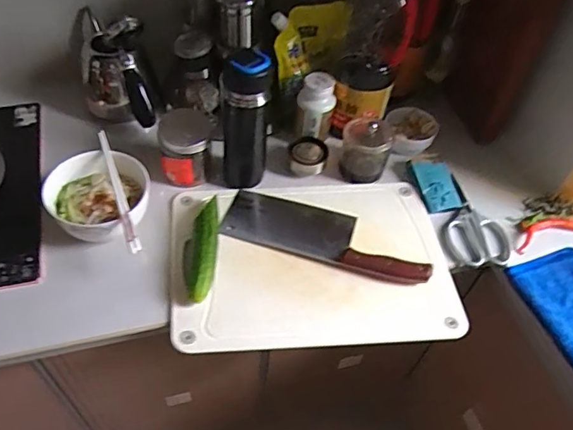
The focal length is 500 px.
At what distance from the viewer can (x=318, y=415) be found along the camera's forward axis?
48.98 inches

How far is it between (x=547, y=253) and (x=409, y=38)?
0.390 metres

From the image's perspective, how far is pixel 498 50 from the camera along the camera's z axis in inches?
35.54

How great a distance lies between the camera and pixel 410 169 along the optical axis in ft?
2.887

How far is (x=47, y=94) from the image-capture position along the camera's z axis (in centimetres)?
90.5

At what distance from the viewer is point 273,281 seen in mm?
711

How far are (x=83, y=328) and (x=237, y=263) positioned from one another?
0.763 feet

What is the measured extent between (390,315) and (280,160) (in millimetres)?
358

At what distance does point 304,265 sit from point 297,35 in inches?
16.15

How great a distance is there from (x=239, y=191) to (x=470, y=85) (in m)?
0.461

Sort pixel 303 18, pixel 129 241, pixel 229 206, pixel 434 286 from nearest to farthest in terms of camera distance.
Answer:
pixel 129 241, pixel 434 286, pixel 229 206, pixel 303 18

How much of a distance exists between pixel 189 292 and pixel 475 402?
0.759m

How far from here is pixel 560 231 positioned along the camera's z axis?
0.818 m

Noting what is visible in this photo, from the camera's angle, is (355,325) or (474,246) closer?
(355,325)

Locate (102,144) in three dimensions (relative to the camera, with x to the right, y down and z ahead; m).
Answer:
(-0.286, -0.107, 0.760)

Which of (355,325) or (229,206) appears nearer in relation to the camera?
(355,325)

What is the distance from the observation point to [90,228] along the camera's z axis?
0.678m

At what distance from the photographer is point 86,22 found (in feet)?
3.060

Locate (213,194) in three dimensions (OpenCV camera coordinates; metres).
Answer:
(-0.118, -0.031, 0.792)

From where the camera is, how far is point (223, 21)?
84.2 centimetres

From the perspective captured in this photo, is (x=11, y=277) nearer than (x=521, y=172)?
Yes

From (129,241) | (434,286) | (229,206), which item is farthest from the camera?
(229,206)

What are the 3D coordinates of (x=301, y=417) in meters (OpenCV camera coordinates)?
(0.037, 0.521, 1.251)
